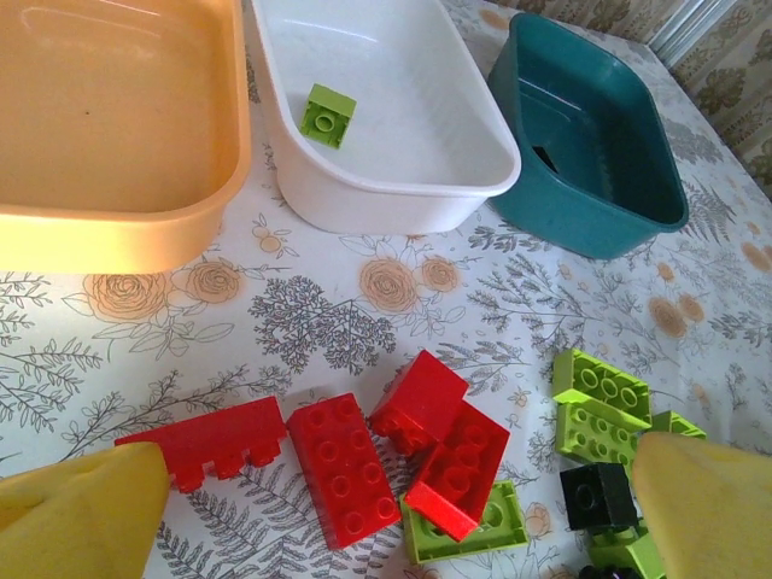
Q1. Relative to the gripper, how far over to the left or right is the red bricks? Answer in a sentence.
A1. The off-center distance of the red bricks from the gripper centerline is 2.3 centimeters to the left.

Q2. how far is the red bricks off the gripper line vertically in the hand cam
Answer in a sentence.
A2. On the wrist cam picture, the red bricks are away from where the fingers aim, vertically, by 9.5 centimeters down.

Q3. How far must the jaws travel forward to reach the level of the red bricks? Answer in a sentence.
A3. Moving straight along its axis, the tool tip reaches the level of the red bricks after 8.9 centimeters.

